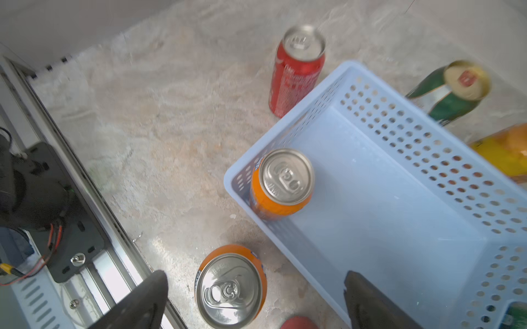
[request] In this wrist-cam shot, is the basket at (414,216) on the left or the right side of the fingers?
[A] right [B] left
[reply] [A] right
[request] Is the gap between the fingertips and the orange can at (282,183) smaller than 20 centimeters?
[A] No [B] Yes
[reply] [B] Yes
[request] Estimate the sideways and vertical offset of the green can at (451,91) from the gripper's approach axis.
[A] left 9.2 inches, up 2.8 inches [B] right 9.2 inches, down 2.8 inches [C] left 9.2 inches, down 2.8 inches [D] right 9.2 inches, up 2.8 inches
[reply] [D] right 9.2 inches, up 2.8 inches
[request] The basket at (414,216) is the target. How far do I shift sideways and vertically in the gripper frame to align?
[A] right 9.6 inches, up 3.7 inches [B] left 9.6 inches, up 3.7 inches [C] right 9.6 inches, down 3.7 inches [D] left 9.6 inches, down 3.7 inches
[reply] [C] right 9.6 inches, down 3.7 inches
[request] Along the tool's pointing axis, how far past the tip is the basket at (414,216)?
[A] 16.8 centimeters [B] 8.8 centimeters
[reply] [A] 16.8 centimeters
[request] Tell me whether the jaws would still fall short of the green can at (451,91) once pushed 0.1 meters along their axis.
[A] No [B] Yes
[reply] [B] Yes
